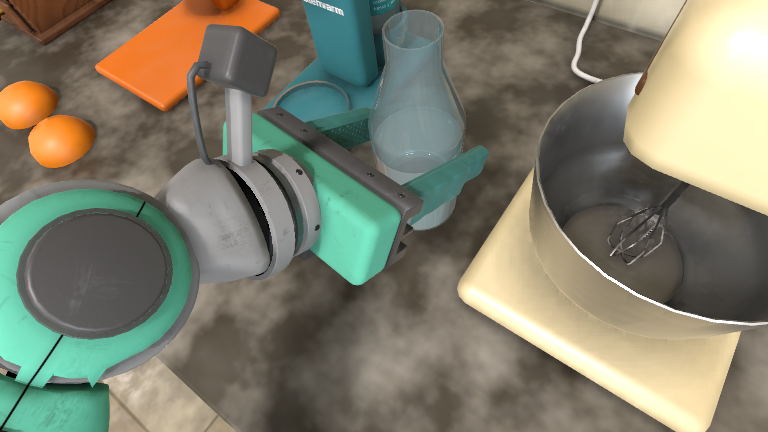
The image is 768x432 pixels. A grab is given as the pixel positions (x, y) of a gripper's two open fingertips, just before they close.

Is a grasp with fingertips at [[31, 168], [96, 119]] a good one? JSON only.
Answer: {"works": true}

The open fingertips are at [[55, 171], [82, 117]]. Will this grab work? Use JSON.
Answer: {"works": true}

